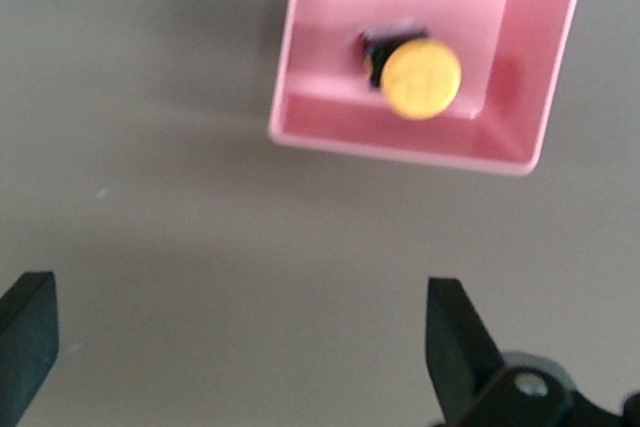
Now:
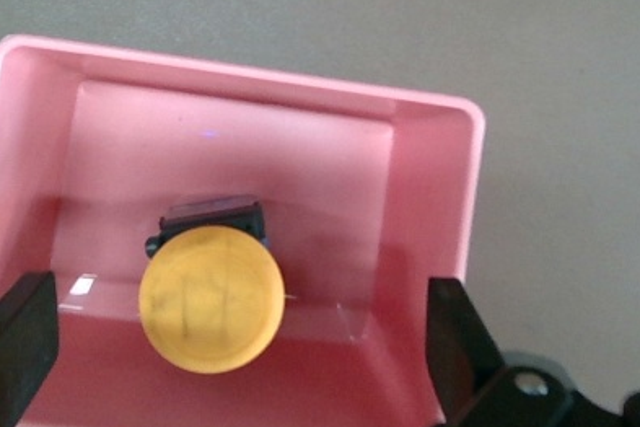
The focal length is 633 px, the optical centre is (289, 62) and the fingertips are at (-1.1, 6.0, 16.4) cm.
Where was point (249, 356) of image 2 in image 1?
[439, 110]
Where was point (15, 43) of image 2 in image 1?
out of view
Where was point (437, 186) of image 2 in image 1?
[543, 22]
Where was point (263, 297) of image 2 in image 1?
[449, 79]
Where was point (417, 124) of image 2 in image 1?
out of view
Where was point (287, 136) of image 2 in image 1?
out of view
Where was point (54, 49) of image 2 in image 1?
out of view
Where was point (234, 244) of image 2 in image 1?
[436, 49]
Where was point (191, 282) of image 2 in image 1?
[413, 69]
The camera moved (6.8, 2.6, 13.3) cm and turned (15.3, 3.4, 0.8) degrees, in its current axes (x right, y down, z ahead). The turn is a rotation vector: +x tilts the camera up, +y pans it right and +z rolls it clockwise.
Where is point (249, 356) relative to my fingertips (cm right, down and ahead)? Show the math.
In image 1: (439, 110)
Lens distortion: small
Corrected for the turn = (439, 110) rotated by (-15.3, -3.4, -0.8) degrees = (409, 284)
Parallax in x = 409 - 249 = 160 px
Pixels from centre = 409 - 289 = 120 px
Depth = (focal length * move right - pixels from centre * move ahead) / parallax = (633 * 6.8 - 120 * 13.3) / 160 = (4304.4 - 1596) / 160 = 2708.4 / 160 = 16.9 cm
Right of the camera = (x - centre x) * depth / focal length = (249 - 289) * 16.9 / 633 = -1.1 cm
Down from the camera = (y - centre y) * depth / focal length = (356 - 62) * 16.9 / 633 = 7.8 cm
Offset = (right, down, depth) - fingertips = (-1.1, 7.8, 16.9) - (-1.1, 6.0, 16.4) = (0.0, 1.8, 0.5) cm
Would the fingertips close on that exact spot? no
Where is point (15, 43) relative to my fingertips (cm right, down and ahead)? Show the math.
In image 1: out of view, so can't triangulate
Depth ~ 17.4 cm
Right of the camera = (x - centre x) * depth / focal length = (15 - 289) * 17.4 / 633 = -7.5 cm
Down from the camera = (y - centre y) * depth / focal length = (43 - 62) * 17.4 / 633 = -0.5 cm
Offset = (right, down, depth) - fingertips = (-7.5, -0.5, 17.4) - (-1.1, 6.0, 16.4) = (-6.4, -6.5, 1.0) cm
Would the fingertips close on that exact spot? no
